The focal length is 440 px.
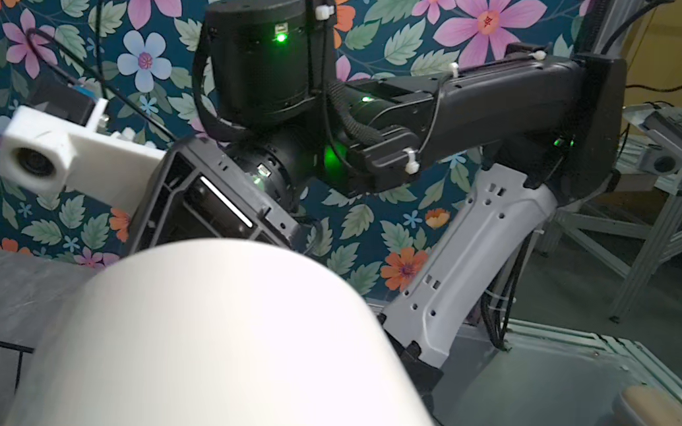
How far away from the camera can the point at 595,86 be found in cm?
42.0

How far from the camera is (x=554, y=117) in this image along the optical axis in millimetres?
419

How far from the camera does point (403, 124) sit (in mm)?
307

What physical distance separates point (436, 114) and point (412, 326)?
22.1 centimetres

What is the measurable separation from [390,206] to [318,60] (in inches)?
21.05

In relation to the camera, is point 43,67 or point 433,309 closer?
point 433,309

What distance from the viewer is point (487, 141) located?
1.223 ft

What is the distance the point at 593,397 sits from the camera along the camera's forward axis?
2.533 ft

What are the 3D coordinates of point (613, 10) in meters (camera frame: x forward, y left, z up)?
(0.695, -0.342, 0.250)

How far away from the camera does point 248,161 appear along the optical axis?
0.25m

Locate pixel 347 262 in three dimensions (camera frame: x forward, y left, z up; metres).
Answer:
(0.819, -0.002, -0.083)

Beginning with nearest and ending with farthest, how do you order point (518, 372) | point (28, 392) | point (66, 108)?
point (28, 392)
point (66, 108)
point (518, 372)

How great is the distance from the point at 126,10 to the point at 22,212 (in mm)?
399

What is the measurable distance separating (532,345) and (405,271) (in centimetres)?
23.3

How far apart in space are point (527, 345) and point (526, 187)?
47.5cm

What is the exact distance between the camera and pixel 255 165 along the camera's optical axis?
9.88 inches

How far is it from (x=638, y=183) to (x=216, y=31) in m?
0.87

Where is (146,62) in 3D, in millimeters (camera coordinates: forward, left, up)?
(652, 310, 225)

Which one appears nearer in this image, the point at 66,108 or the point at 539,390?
the point at 66,108

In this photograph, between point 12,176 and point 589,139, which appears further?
point 589,139

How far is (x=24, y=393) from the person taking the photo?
61 mm

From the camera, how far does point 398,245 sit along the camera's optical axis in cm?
81.9

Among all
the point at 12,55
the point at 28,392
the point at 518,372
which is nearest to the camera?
the point at 28,392
